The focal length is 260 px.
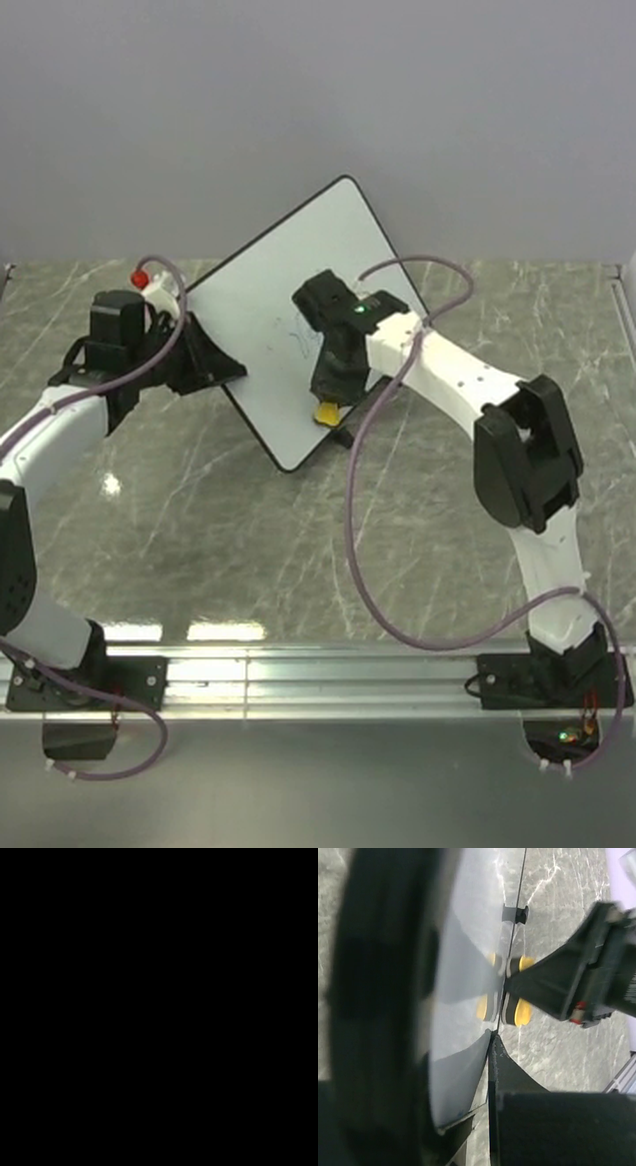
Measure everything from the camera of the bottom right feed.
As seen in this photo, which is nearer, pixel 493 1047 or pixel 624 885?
pixel 493 1047

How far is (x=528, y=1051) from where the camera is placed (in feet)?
1.40

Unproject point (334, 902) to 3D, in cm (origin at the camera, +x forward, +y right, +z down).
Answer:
(24.5, -13.1, -9.6)

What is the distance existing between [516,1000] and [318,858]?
223 mm

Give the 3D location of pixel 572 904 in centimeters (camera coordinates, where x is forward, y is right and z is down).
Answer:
(51.9, 19.6, -21.1)

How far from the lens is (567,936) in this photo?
50.3 centimetres

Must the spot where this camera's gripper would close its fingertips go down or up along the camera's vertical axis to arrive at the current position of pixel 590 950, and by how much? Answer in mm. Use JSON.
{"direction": "up", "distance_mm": 63}

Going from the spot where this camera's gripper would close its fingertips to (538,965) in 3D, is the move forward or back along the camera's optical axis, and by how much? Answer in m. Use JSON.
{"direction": "forward", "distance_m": 0.094}

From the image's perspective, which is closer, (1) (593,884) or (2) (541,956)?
(2) (541,956)

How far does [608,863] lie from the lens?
0.64 m

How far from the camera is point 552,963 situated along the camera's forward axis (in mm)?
232

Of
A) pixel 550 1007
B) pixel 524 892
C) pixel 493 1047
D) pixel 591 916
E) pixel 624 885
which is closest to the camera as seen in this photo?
pixel 493 1047

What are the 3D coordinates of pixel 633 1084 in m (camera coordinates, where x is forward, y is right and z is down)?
(0.739, 0.466, 0.232)

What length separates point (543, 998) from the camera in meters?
0.24

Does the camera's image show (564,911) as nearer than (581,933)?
No

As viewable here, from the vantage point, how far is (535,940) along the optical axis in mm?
438

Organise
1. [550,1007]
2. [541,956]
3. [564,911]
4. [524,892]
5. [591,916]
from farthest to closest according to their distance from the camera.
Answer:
[564,911], [541,956], [524,892], [550,1007], [591,916]

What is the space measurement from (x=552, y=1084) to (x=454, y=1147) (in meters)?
0.44

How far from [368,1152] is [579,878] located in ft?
2.08

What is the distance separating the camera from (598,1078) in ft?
1.93

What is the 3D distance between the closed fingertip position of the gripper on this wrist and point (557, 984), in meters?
0.11

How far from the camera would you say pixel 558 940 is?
484mm

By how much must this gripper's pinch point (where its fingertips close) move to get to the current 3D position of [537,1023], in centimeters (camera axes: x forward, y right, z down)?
(29.0, 10.0, 1.0)

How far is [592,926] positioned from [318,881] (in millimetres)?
241

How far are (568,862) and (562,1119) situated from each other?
0.59 meters

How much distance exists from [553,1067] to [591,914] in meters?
0.33

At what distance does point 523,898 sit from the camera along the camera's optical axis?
0.42m
